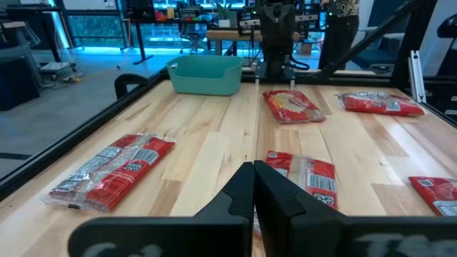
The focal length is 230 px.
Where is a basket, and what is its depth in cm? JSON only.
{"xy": [218, 67], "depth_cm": 70.6}
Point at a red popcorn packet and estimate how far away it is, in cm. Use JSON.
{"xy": [437, 188], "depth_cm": 29.8}
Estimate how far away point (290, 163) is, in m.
0.345
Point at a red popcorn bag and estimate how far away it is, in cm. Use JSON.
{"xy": [293, 109], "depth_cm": 50.6}
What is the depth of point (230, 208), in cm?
6.3
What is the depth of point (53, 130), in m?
2.261
